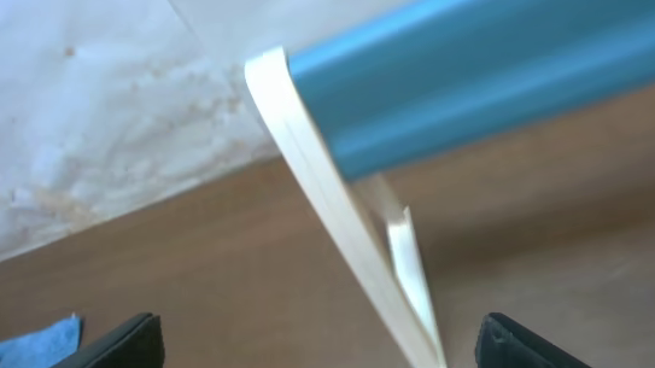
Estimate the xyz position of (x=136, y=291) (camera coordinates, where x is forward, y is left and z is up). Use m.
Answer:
(0.544, 0.269, -0.152)

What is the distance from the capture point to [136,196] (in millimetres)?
639

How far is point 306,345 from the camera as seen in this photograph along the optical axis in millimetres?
390

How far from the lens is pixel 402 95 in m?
0.177

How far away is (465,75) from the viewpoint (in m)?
0.169

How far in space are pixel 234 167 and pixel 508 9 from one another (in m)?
0.499

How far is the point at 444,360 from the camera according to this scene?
0.325 meters

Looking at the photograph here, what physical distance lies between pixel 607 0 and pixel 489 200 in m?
0.270

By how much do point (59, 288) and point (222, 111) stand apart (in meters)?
0.414

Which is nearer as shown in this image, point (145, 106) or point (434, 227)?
point (434, 227)

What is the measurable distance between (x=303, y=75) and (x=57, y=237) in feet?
2.440

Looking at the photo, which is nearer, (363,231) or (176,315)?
(363,231)

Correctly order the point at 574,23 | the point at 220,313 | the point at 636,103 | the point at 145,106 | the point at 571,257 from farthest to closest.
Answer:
the point at 145,106
the point at 220,313
the point at 636,103
the point at 571,257
the point at 574,23

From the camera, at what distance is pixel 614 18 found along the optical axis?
153mm

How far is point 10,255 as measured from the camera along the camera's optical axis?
749 millimetres

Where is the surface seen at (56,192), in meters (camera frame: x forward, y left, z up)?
(0.625, 0.440, -0.014)

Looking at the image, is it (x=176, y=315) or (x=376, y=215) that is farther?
(x=176, y=315)

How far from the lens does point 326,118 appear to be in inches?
7.34

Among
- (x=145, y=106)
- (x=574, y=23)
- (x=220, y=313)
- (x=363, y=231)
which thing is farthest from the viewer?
(x=145, y=106)

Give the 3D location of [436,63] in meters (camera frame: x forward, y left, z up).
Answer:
(0.165, -0.045, 0.050)

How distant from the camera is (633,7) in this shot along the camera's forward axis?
150mm

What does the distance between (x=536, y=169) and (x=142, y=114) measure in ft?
1.560

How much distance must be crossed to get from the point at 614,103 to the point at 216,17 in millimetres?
422
